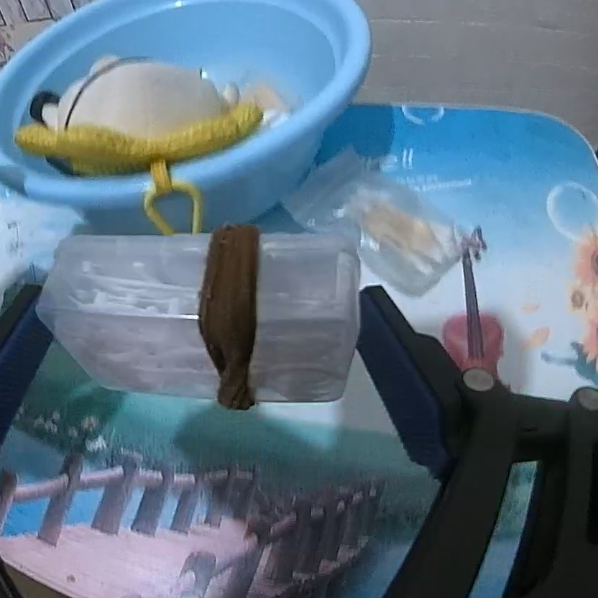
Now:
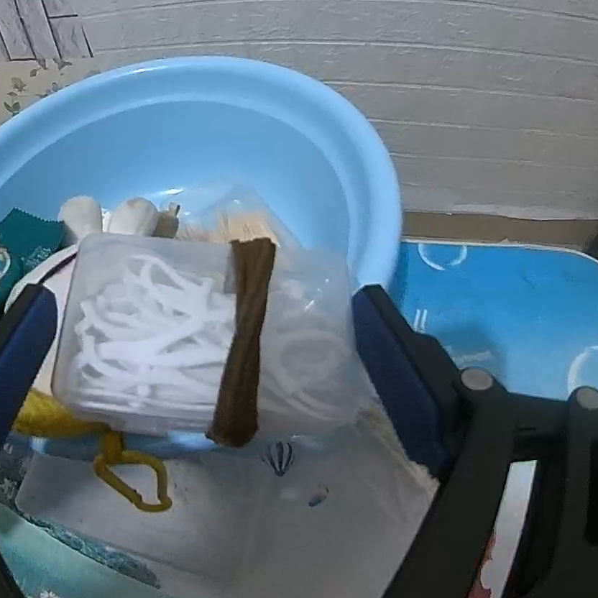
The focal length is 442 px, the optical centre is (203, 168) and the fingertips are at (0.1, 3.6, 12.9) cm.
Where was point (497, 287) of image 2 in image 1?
[474, 138]
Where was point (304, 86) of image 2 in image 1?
out of view
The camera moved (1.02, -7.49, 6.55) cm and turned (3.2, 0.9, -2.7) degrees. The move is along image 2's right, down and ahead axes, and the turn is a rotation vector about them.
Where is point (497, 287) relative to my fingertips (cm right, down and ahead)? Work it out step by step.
Match in image 1: (474, 138)
Lens distortion: too large to triangulate
Depth ≈ 22.3 cm
Right of the camera ≈ 18.2 cm
Down from the camera ≈ 7.4 cm
From the fingertips = (right, down, depth) − fingertips = (18.2, 7.4, 22.3) − (0.1, 3.6, 12.9) = (18.1, 3.8, 9.4) cm
Between the fingers? no
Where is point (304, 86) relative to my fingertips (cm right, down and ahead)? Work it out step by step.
Match in image 1: out of view, so can't triangulate
Depth ≈ 24.8 cm
Right of the camera ≈ 5.8 cm
Down from the camera ≈ -4.7 cm
From the fingertips = (right, down, depth) − fingertips = (5.8, -4.7, 24.8) − (0.1, 3.6, 12.9) = (5.7, -8.3, 11.9) cm
Between the fingers? no
